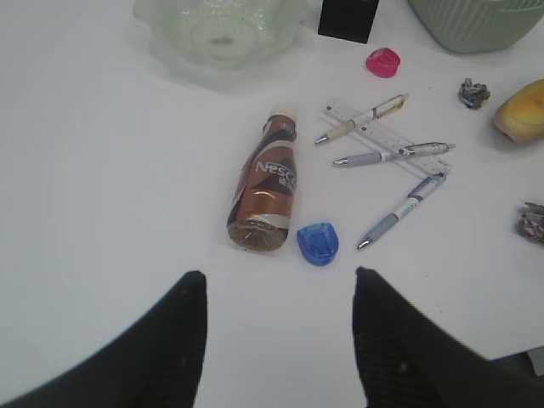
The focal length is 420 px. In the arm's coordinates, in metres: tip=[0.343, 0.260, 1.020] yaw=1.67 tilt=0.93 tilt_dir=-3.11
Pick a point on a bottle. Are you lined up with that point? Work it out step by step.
Bottle: at (268, 191)
Going straight down, the gripper lands at: (245, 399)
Gap right in the picture ≈ 0.011 m
Gap up in the picture ≈ 0.164 m
Picture right, in the arm's axes = (cos(yaw), sin(yaw)) = (cos(1.67), sin(1.67)) = (-0.099, 0.995)
Picture up, in the arm's axes = (-sin(yaw), cos(yaw)) = (-0.995, -0.099)
Move = gap right · picture right + gap up · picture up = 0.011 · (-0.099, 0.995) + 0.164 · (-0.995, -0.099) = (-0.164, -0.005) m
Target = tip + move = (0.343, 0.260) + (-0.164, -0.005) = (0.179, 0.255) m
Distance to move = √((-0.164)² + (-0.005)²) = 0.164 m
Lined up (within 0.02 m)? 0.164 ≥ 0.02, so no
